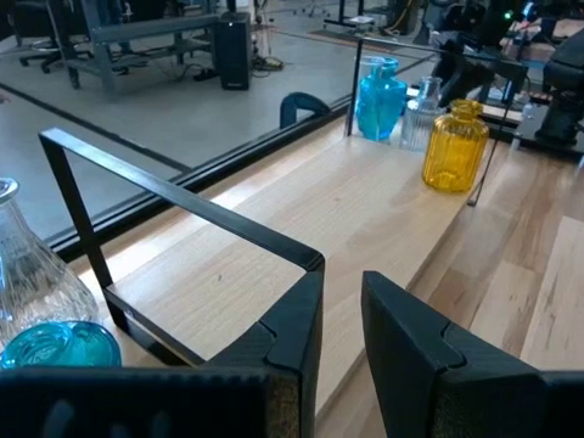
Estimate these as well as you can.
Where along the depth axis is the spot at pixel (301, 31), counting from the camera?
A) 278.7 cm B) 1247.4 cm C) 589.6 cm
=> C)
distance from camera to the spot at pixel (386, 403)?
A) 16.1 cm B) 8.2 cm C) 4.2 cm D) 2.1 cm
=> B)
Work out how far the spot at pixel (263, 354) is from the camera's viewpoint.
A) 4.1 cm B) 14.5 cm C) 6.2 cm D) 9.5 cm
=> C)
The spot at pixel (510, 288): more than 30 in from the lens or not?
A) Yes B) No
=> B)
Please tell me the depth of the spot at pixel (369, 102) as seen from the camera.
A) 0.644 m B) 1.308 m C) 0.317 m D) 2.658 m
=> A)
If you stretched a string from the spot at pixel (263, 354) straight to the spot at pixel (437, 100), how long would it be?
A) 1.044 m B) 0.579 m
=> B)
